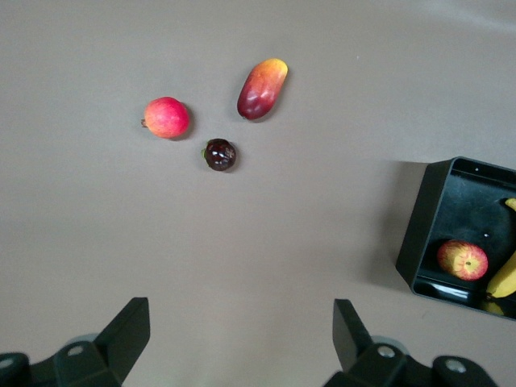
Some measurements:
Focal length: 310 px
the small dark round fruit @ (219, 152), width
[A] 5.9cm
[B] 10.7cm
A
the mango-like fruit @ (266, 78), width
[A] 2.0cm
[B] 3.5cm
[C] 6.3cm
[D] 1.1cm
C
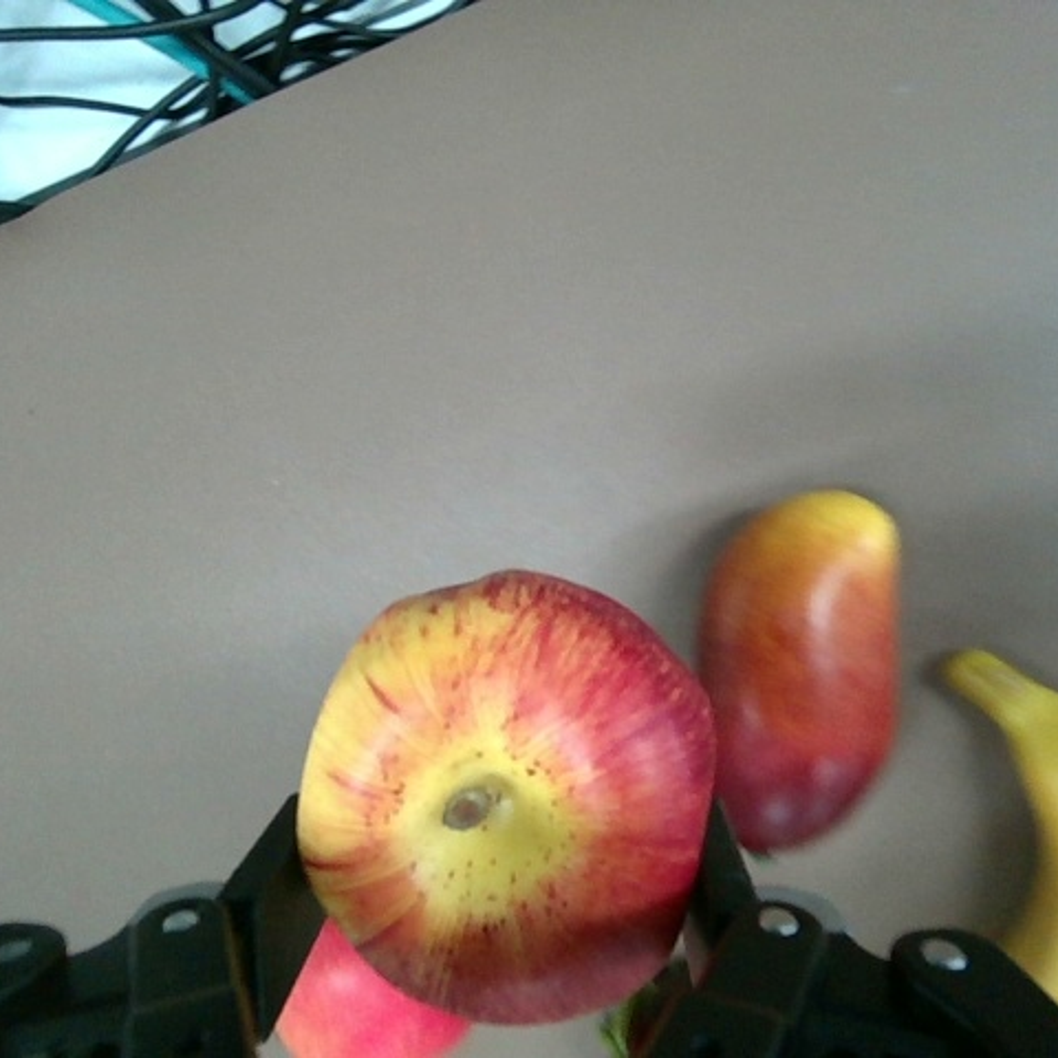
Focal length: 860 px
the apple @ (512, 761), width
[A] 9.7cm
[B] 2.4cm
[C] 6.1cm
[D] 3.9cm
C
